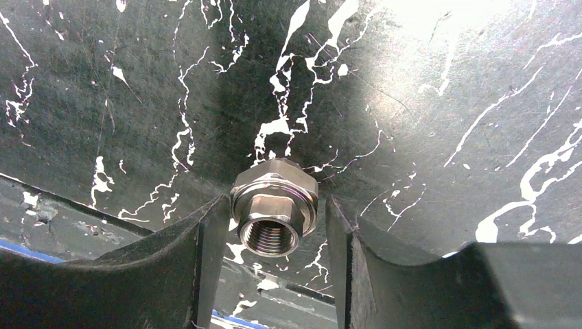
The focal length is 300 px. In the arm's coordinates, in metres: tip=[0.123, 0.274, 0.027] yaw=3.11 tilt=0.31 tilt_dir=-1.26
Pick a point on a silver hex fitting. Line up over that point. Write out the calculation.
Silver hex fitting: at (273, 192)
Going straight down, the gripper lands at: (275, 202)
Gap right in the image ≈ 0.002 m
Gap up in the image ≈ 0.023 m
Image right, in the arm's axes = (cos(yaw), sin(yaw)) = (cos(3.11), sin(3.11)) = (-1.000, 0.032)
Image up, in the arm's axes = (-sin(yaw), cos(yaw)) = (-0.032, -1.000)
Move = gap right * image right + gap up * image up = 0.002 * (-1.000, 0.032) + 0.023 * (-0.032, -1.000) = (-0.003, -0.023) m
Target = tip + move = (0.123, 0.274) + (-0.003, -0.023) = (0.120, 0.251) m
Distance to move = sqrt((-0.003)^2 + (-0.023)^2) = 0.023 m
Lined up before moving (within 0.02 m)? 0.023 >= 0.02, so no
